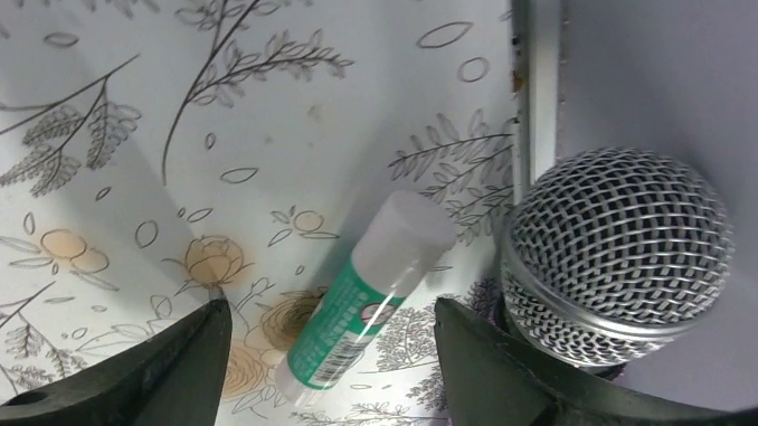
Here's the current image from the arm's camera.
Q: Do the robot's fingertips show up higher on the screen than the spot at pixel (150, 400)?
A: yes
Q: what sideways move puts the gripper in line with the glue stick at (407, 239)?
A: right: 0.8 inches
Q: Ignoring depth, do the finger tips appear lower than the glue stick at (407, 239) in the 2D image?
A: yes
